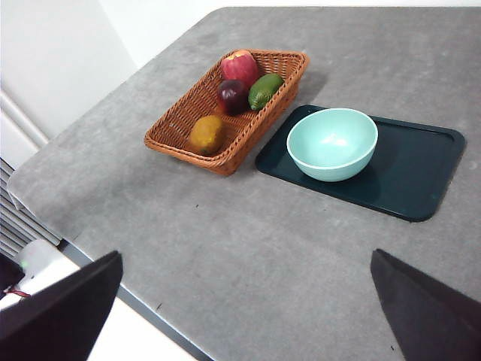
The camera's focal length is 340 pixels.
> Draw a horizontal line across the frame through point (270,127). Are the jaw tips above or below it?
Below.
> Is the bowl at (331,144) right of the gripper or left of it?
Right.
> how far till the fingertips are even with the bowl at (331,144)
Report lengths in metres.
Approximately 0.388m.
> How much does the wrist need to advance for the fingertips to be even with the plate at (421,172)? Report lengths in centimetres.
Approximately 31.5cm.
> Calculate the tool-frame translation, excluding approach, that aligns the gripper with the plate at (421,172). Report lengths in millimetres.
229mm to the right, then 81mm down.
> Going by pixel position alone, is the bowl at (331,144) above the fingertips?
Yes.
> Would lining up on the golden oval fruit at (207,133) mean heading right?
No.
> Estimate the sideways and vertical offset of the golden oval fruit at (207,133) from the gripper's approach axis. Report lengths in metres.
0.064m to the left, then 0.056m down.
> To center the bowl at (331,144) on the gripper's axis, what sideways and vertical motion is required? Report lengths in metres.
0.128m to the right, then 0.063m down.
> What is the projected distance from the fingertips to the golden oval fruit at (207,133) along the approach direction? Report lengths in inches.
Approximately 17.0in.
